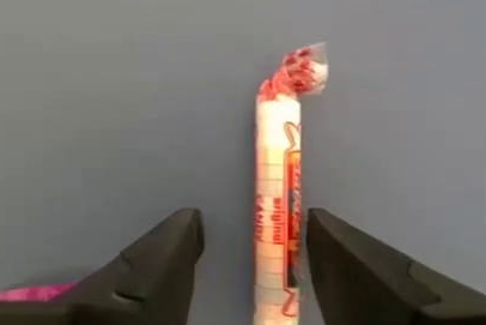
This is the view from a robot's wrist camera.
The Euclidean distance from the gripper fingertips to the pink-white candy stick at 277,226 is 1.8 centimetres.
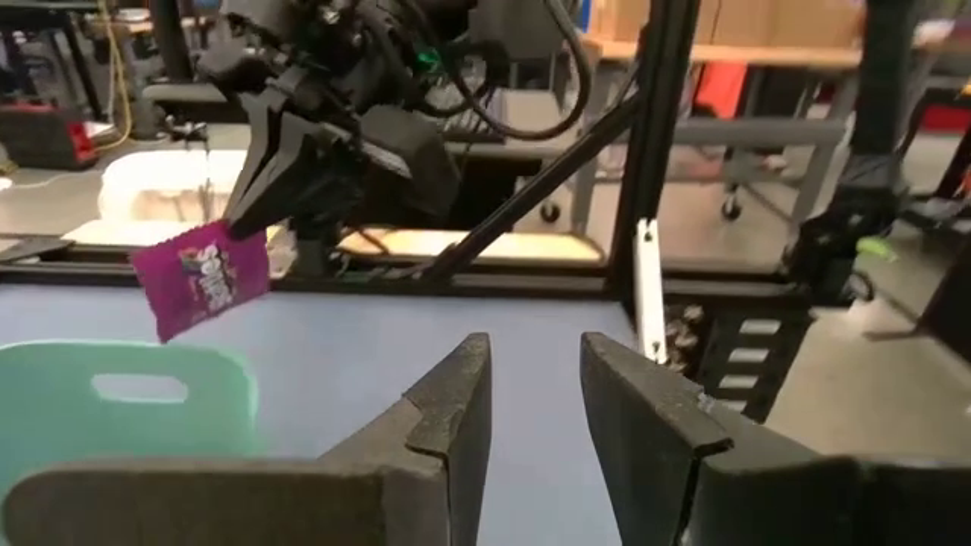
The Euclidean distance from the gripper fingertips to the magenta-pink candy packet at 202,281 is 24.0 centimetres.
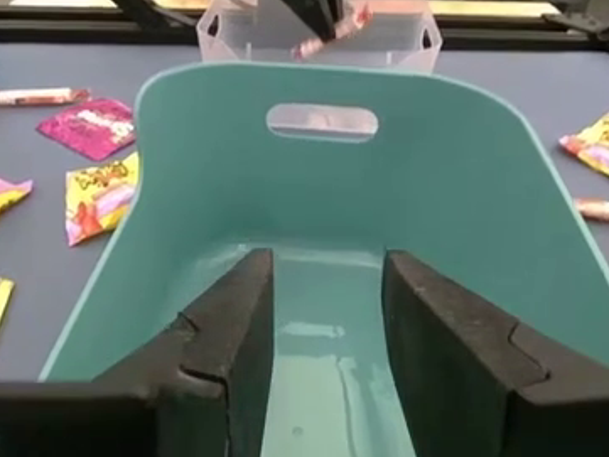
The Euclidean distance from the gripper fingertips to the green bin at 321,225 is 22.1 centimetres.
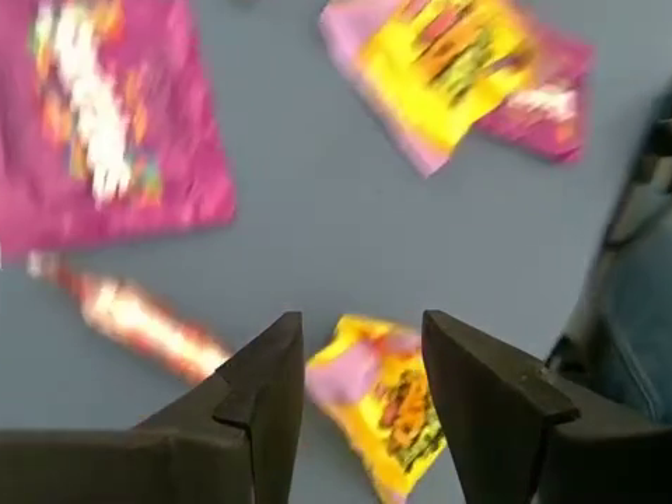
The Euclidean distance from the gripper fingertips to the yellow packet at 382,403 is 5.8 centimetres.
